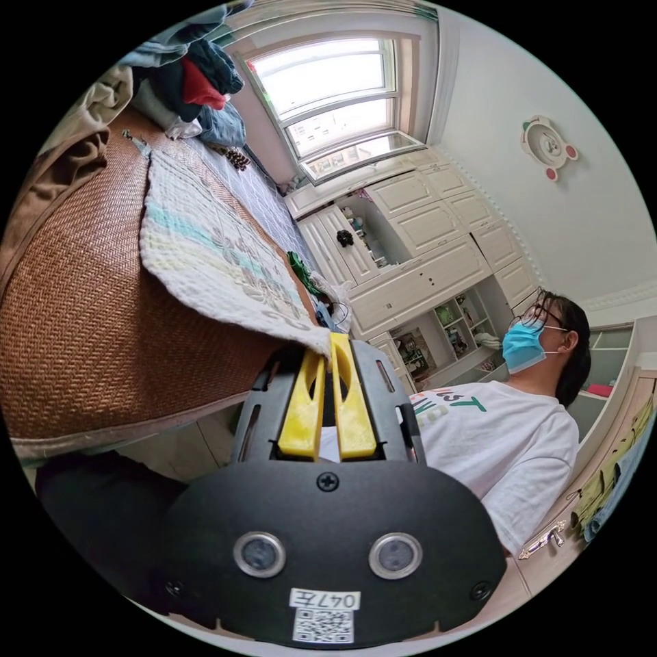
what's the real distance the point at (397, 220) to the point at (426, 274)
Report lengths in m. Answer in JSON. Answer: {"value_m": 0.95}
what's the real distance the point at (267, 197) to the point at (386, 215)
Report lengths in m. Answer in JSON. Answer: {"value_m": 1.78}
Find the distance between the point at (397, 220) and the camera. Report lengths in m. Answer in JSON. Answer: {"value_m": 2.58}
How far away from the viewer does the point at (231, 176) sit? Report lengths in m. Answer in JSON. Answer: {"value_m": 0.90}
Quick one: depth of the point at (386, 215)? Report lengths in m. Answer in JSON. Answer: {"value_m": 2.61}
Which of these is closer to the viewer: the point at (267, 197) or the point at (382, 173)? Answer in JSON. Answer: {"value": "point at (267, 197)"}
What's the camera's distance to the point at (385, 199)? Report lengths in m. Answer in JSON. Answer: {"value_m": 2.62}
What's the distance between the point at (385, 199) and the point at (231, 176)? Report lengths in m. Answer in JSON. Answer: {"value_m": 2.59}
